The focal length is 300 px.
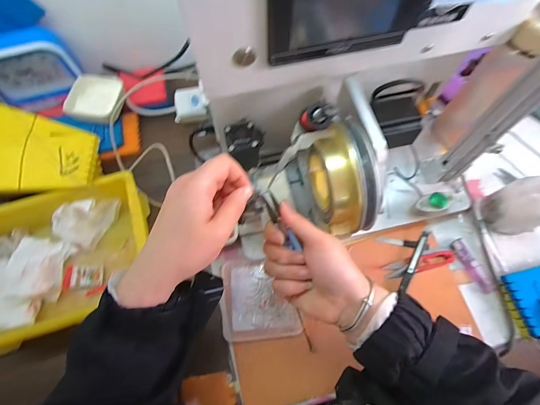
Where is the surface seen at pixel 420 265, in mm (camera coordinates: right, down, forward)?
(214, 90, 432)

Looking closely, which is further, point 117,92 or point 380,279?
point 117,92

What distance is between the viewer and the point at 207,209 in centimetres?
26.5

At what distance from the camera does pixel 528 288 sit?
15.93 inches

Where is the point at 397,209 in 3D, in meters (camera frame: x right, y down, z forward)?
(0.190, 0.011, 0.451)

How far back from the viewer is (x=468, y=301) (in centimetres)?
42.1

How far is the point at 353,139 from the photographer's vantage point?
28.0cm

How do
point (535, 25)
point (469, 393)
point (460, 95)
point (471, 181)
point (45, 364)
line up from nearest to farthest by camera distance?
point (469, 393) < point (535, 25) < point (45, 364) < point (460, 95) < point (471, 181)

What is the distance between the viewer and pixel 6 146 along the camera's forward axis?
516 mm

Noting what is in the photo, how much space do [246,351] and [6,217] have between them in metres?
0.38

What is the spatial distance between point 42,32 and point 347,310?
59.8 centimetres

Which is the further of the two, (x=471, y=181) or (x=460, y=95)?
(x=471, y=181)

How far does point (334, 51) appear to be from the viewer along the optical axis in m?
0.29

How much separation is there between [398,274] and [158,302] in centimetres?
32.2

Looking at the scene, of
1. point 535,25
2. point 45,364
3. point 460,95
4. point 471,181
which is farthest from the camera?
point 471,181

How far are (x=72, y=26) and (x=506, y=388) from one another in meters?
0.73

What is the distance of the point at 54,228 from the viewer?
0.44m

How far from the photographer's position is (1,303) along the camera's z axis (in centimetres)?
37.7

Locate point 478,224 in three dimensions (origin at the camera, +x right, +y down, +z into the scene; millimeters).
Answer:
(317, 33, 460)

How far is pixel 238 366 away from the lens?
39.1cm

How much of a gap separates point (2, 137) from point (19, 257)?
24.9 cm

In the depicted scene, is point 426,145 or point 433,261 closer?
point 433,261

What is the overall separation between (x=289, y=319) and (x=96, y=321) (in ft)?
0.79
